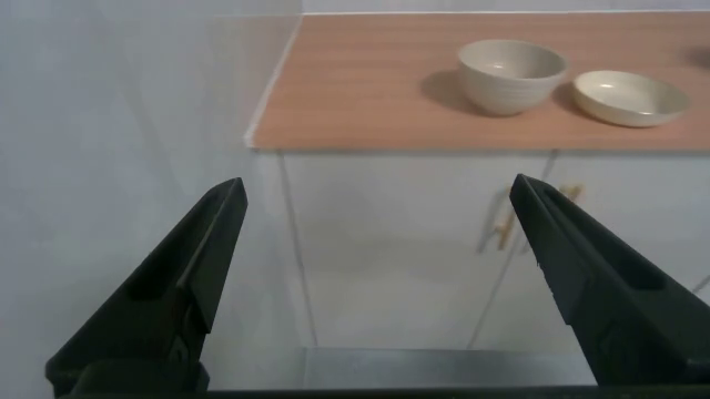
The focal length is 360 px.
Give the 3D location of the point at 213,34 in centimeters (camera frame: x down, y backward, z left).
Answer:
(-16.4, -34.5, 13.7)

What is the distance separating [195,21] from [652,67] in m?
0.786

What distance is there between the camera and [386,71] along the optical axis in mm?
615

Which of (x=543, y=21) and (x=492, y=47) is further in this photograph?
(x=543, y=21)

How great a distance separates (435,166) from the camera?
0.508m

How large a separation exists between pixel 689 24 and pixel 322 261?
1023 millimetres

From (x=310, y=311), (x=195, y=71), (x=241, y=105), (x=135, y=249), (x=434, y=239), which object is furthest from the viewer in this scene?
(x=310, y=311)

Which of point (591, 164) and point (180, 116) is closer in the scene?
point (180, 116)

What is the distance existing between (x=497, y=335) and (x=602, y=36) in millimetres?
734

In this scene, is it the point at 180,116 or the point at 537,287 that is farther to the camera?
the point at 537,287

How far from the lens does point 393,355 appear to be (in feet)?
3.365

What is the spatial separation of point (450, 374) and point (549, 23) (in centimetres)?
93.0

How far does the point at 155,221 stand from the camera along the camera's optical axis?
0.266 meters

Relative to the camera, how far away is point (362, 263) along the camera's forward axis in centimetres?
67.4

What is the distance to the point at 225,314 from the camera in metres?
0.403

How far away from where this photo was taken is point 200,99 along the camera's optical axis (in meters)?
0.324

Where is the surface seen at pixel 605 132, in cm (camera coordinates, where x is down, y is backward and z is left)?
(-9.5, -46.9, -32.9)

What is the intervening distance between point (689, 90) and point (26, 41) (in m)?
0.815

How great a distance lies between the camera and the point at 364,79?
587 mm

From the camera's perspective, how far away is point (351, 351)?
3.401 ft

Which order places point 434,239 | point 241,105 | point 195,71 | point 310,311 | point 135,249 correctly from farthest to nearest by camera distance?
point 310,311 > point 434,239 > point 241,105 > point 195,71 > point 135,249

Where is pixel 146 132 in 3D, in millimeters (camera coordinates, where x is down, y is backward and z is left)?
(-51, -251, 146)

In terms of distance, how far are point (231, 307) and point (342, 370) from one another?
2.265 ft
